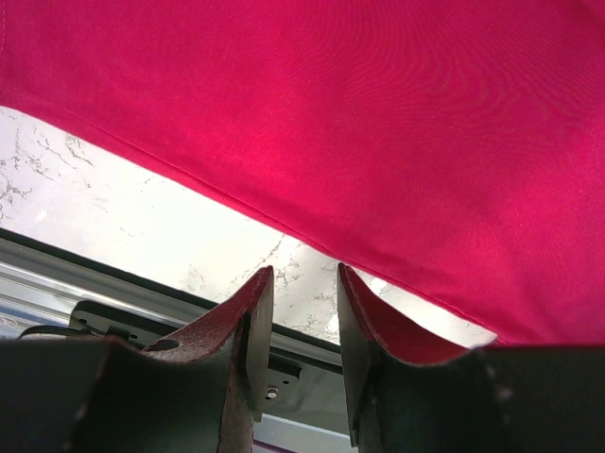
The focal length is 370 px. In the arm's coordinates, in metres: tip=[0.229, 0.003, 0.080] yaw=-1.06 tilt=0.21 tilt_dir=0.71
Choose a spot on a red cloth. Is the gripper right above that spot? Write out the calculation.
Red cloth: at (417, 137)
Where the gripper would land: (310, 180)
Error right in the picture ≈ 0.054 m
Error up in the picture ≈ 0.027 m
Picture right, in the arm's axes = (cos(yaw), sin(yaw)) = (cos(-1.06), sin(-1.06)) = (0.489, -0.872)
Picture up, in the arm's axes = (-sin(yaw), cos(yaw)) = (0.872, 0.489)
Move = error right × picture right + error up × picture up = 0.054 × (0.489, -0.872) + 0.027 × (0.872, 0.489) = (0.050, -0.034) m
Goal = tip + move = (0.229, 0.003) + (0.050, -0.034) = (0.279, -0.031) m
Distance to move = √(0.050² + (-0.034)²) = 0.060 m
Lined up (within 0.02 m)? 0.060 ≥ 0.02, so no
